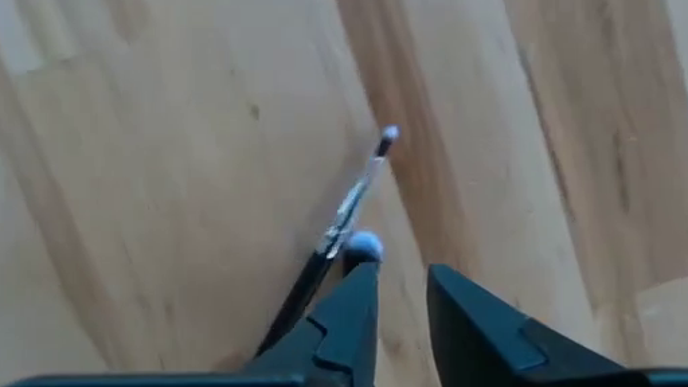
> Which is more close to camera, the point at x=469, y=165 or the point at x=593, y=360?
the point at x=593, y=360
> For this image, determine the depth of the point at x=38, y=97.
12.2 cm
> What distance separates the point at x=680, y=273 from the camera?
12.7 cm
> Camera-to-point at x=544, y=245 range?
12.6 cm
